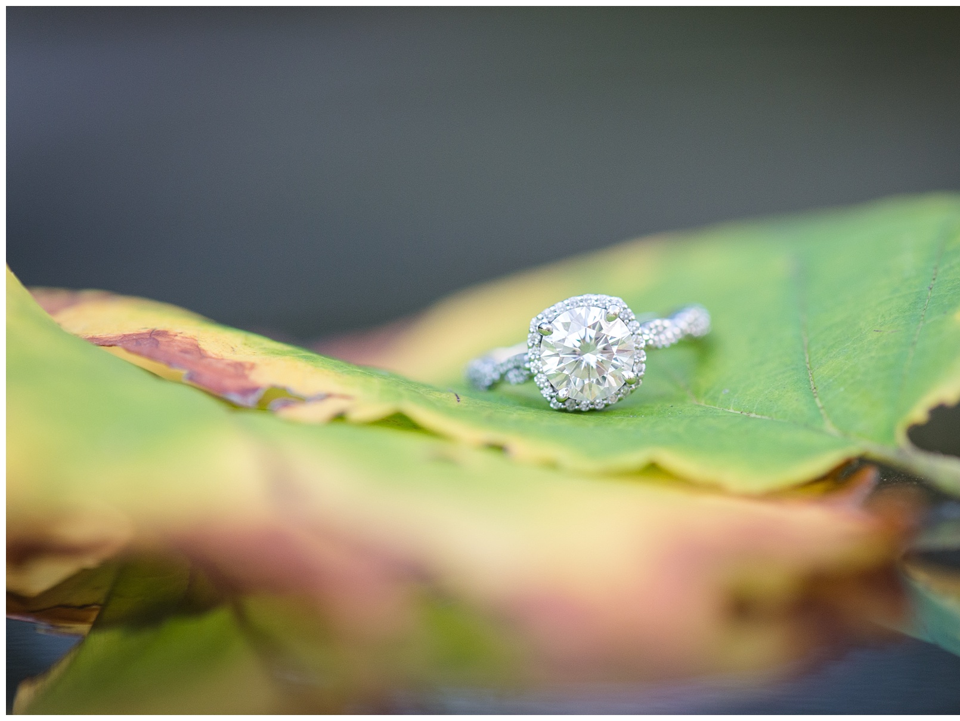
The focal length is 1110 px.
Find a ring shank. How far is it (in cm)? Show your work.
Position in the image: (520, 359)
Endpoints: (466, 376), (711, 318)
Apparent span = √((711 - 466)² + (376 - 318)²) = 252 px
True span ≈ 2.2 cm
Distance = focal length × true span / apparent span = 1110 × 2.2 / 252 = 9.7 cm
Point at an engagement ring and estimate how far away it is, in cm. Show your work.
Position in the image: (586, 351)
Endpoints: (468, 377), (708, 322)
Apparent span = √((708 - 468)² + (377 - 322)²) = 246 px
True span ≈ 2.0 cm
Distance = focal length × true span / apparent span = 1110 × 2.0 / 246 = 9.0 cm
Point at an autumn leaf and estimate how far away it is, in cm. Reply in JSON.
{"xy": [699, 402], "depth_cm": 8.5}
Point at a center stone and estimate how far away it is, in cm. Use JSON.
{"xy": [587, 354], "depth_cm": 8.6}
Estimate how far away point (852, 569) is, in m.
0.074
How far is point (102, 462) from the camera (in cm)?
6.8
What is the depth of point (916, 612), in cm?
7.1
